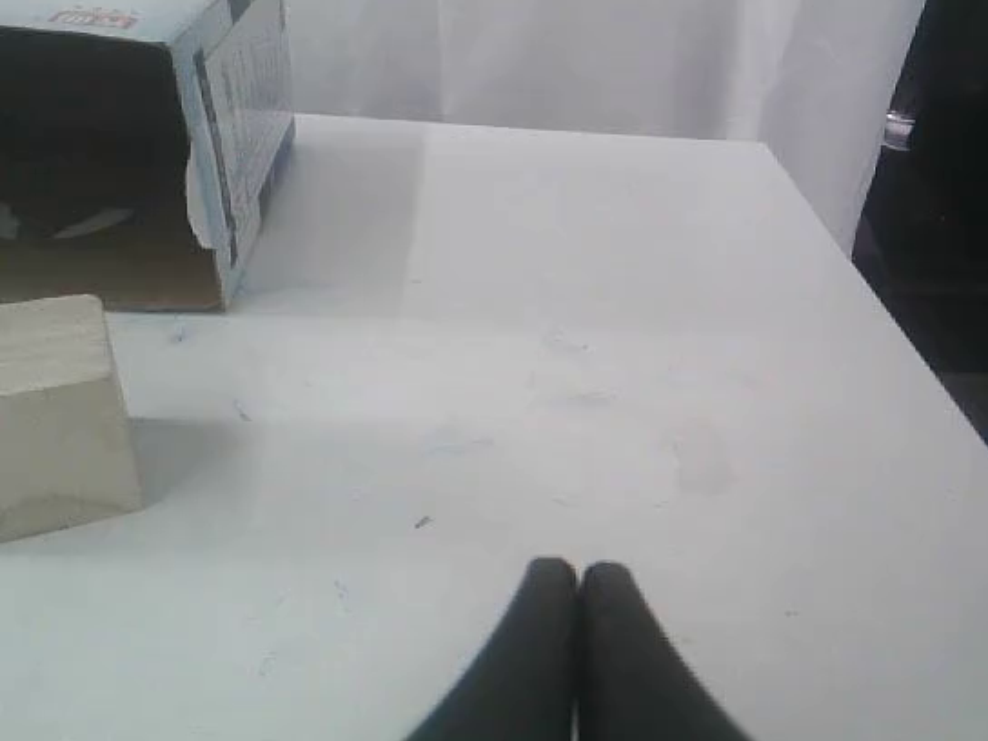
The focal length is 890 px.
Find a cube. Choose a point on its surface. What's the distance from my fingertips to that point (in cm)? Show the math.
Where the fingertips would meet: pixel (575, 628), depth ≈ 12.0 cm
Cube: pixel (59, 420), depth ≈ 30.7 cm
Forward = object depth − fingertip depth = 30.7 − 12.0 = 18.7 cm
Right of the fingertips ≈ -17.6 cm
Down from the fingertips ≈ -2.2 cm
Distance = √(forward² + right² + down²) = √(18.7² + (-17.6)² + (-2.2)²) = 25.8 cm
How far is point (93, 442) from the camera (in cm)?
31.7
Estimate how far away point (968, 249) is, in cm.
204.5
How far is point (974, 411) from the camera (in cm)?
155.0
